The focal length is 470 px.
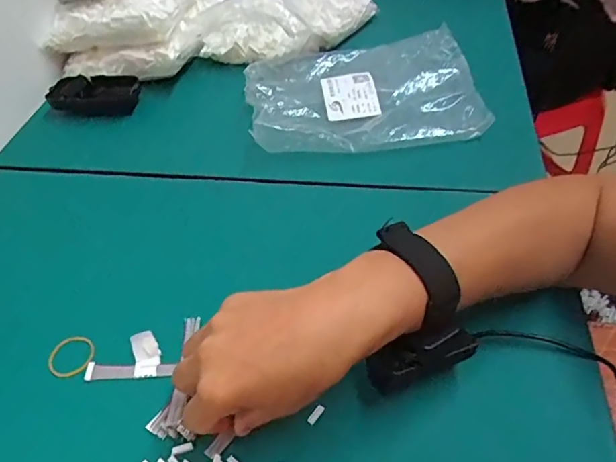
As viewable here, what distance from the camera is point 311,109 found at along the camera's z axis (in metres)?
0.538

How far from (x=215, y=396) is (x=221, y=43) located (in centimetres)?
51.4

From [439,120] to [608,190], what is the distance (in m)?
0.219

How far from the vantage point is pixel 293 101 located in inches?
21.23

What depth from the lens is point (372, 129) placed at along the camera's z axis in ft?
1.570

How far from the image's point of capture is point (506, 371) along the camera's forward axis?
32.2cm

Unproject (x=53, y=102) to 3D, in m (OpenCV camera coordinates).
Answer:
(-0.310, -0.156, 0.567)

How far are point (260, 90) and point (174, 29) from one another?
162mm

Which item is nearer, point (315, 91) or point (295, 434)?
point (295, 434)

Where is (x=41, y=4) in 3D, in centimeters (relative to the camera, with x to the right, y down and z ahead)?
(-34.4, -29.2, 60.2)

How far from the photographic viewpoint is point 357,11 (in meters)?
0.651

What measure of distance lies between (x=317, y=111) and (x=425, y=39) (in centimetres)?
18.2

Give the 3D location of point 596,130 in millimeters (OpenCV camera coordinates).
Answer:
(648, -225, 1046)

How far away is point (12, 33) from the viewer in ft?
1.913

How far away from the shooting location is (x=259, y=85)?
0.528 m

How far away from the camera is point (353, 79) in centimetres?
56.1

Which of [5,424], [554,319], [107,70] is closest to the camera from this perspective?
[554,319]

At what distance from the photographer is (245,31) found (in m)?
0.635

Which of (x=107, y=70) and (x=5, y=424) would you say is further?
(x=107, y=70)

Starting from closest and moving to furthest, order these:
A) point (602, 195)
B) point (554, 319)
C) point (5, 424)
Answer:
point (602, 195) → point (554, 319) → point (5, 424)

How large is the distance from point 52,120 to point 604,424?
2.031ft

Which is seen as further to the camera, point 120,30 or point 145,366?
point 120,30

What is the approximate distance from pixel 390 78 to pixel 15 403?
0.526 metres
